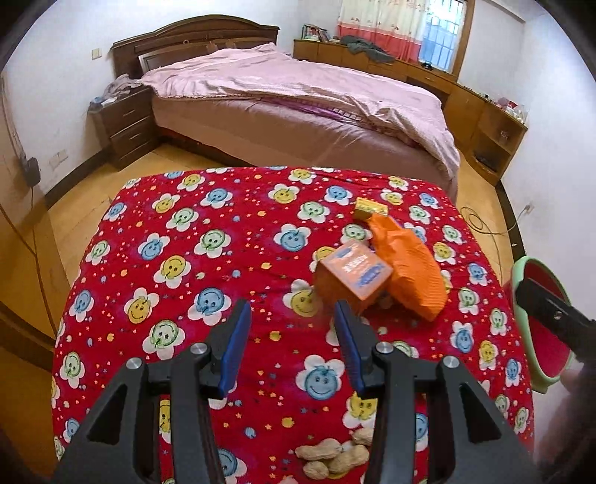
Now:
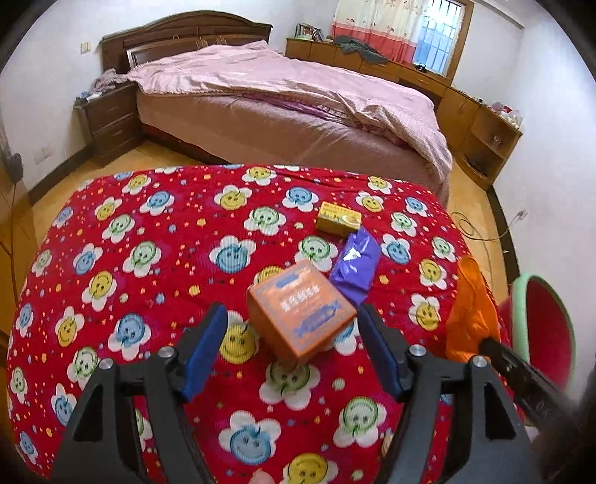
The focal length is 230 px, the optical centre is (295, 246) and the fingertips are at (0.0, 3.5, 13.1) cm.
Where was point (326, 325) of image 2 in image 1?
[376, 279]
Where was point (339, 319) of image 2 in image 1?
[384, 275]
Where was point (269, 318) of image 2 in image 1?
[337, 277]
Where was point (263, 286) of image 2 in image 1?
[328, 257]
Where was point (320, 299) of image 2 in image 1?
[369, 263]
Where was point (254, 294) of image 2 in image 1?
[323, 263]
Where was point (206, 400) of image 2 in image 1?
[285, 348]
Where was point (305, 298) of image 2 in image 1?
[359, 263]
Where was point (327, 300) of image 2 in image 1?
[374, 263]
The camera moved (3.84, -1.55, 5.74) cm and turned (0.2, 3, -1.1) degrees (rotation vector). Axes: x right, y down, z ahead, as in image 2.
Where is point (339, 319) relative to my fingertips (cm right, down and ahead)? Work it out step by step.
In image 1: (384, 275)
Lens distortion: small
Without the rotation = (384, 275) rotated by (-0.2, -3, 1.1) degrees = (370, 277)
Shift in y = 277 - 319 = -42 px
Pixels from centre = 277 - 246 = 31 px
Depth = (focal length * move down - pixels from centre * move ahead) / shift = (230 * (-1.55) - 31 * 5.74) / (-42) = (-356.5 - 177.94) / (-42) = -534.44 / (-42) = 12.7 cm
Right of the camera ≈ 2.6 cm
Down from the camera ≈ 4.3 cm
Offset = (right, down, depth) - fingertips = (2.6, 4.3, 12.7) - (0.0, 3.5, 13.1) = (2.6, 0.8, -0.4) cm
Would closing now pinch that exact spot? maybe
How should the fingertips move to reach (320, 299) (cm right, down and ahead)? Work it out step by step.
In image 1: (369, 263)
Lens distortion: too large to triangulate
Estimated depth ≈ 12.6 cm
Right of the camera = (x - centre x) * depth / focal length = (320 - 295) * 12.6 / 230 = 1.4 cm
Down from the camera = (y - centre y) * depth / focal length = (299 - 246) * 12.6 / 230 = 2.9 cm
Offset = (right, down, depth) - fingertips = (1.4, 2.9, 12.6) - (0.0, 3.5, 13.1) = (1.4, -0.6, -0.5) cm
Would closing now pinch that exact spot? yes
